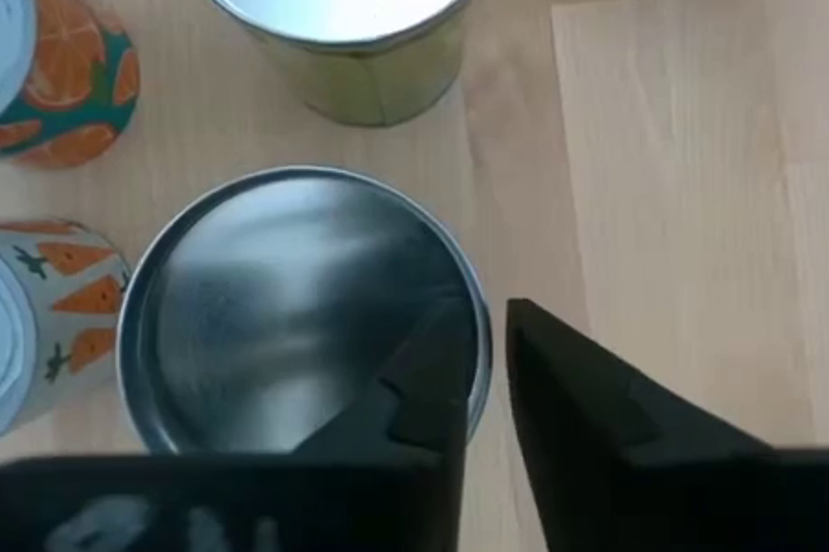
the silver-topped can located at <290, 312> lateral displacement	Left by 37 mm
